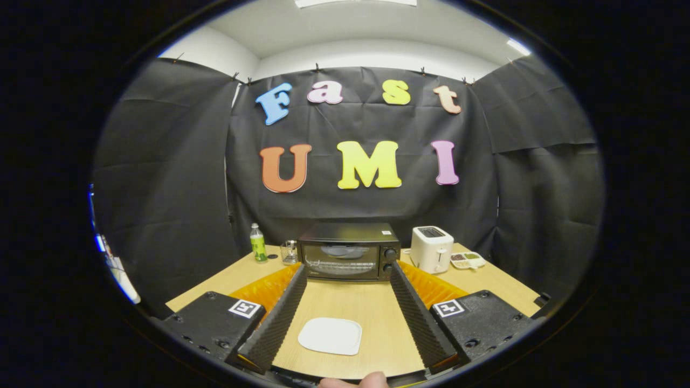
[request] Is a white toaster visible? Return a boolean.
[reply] true
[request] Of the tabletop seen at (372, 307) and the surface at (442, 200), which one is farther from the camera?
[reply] the surface at (442, 200)
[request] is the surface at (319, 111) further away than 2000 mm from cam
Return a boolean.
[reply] false
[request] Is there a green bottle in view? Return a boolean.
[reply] true
